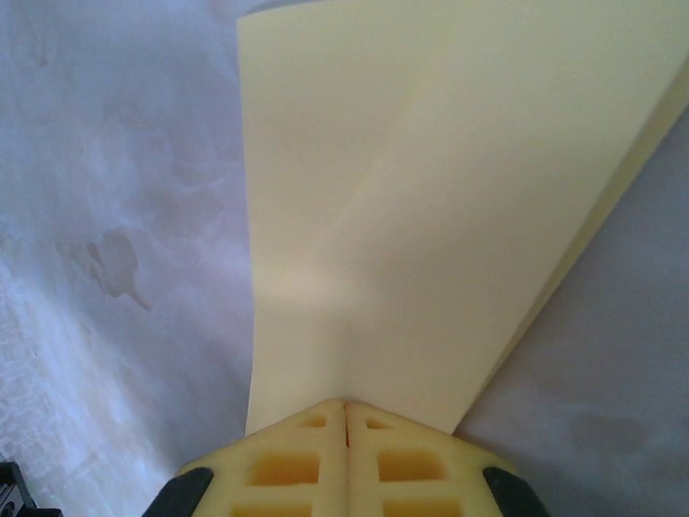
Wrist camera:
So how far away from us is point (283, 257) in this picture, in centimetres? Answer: around 9.3cm
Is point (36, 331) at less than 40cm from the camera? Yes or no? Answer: yes
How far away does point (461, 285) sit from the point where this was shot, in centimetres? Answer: around 6.9cm
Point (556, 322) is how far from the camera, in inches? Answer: around 2.4in
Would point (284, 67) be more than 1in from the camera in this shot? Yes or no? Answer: yes
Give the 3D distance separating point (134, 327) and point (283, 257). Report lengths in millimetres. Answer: around 91mm
